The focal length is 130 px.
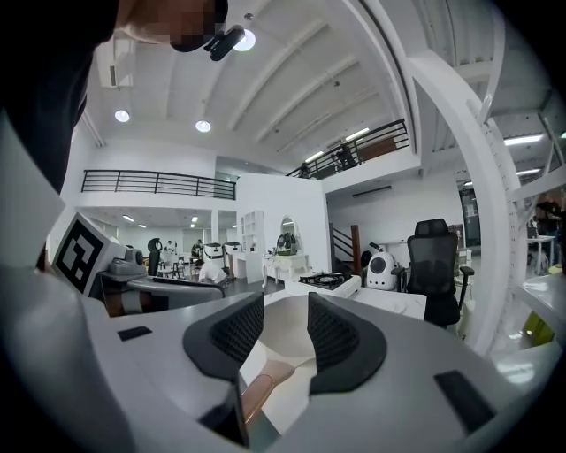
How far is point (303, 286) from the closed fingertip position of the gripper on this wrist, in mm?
564

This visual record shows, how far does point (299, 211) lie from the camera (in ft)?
8.56

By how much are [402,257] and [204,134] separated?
8.55 meters

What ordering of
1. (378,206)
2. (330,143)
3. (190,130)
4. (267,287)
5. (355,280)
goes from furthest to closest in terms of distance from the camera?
(330,143) → (190,130) → (378,206) → (267,287) → (355,280)

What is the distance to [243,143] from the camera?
5860 mm

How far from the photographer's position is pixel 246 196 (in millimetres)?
4518

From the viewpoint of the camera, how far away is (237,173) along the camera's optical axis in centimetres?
678.5

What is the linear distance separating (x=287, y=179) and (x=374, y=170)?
2089mm

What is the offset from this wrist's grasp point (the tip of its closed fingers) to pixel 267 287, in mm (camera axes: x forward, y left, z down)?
(2754, 367, 1284)

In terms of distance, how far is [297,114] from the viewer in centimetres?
468.2

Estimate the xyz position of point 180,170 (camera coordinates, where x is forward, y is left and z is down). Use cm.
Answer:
(410.6, 391.1, -218.1)

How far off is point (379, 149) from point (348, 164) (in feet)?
3.17

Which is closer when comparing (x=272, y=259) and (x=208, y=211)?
(x=272, y=259)

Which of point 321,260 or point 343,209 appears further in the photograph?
point 343,209

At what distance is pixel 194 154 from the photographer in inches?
174.58

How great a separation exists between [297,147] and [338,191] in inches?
184.52

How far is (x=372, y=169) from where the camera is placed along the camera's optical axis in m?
2.71

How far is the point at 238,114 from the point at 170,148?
3.04 metres

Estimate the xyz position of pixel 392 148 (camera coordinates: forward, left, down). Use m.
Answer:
(2.422, -2.604, -1.921)

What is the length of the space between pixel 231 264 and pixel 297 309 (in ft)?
12.92

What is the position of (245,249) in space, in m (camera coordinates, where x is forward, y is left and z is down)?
(3.944, 1.174, 0.645)

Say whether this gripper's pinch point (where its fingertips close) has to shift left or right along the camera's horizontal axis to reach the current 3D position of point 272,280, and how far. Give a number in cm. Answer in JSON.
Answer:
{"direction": "left", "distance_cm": 27.8}

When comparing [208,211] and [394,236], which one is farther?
[208,211]

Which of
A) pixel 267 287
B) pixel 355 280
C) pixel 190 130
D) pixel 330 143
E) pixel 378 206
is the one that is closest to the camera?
pixel 355 280

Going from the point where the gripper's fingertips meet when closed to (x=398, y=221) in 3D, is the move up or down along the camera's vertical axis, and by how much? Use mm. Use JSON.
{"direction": "up", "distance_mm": 231}

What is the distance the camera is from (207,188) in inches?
185.07

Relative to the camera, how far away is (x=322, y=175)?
4255 millimetres
